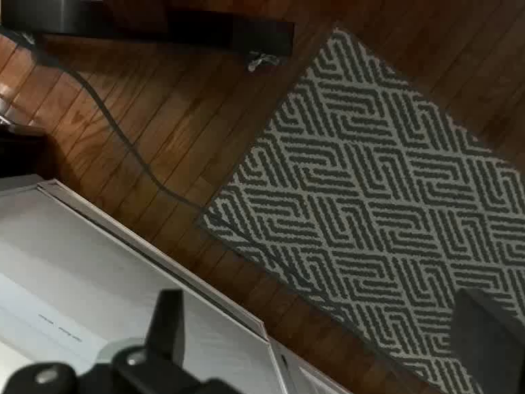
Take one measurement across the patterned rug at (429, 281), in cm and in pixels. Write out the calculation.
Physical size ≈ 61.4 cm
Opposite edges: (380, 349), (513, 168)
Apparent size = √((513 - 380)² + (349 - 168)²) = 225 px
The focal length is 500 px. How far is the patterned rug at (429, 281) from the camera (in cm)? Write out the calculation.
Distance = focal length × physical size / apparent size = 500 × 61.4 / 225 = 136.4 cm
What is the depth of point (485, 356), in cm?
14.0
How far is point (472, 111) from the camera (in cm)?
131.5
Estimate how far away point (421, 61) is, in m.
1.28
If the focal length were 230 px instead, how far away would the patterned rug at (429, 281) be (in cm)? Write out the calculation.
Distance = focal length × physical size / apparent size = 230 × 61.4 / 225 = 62.8 cm
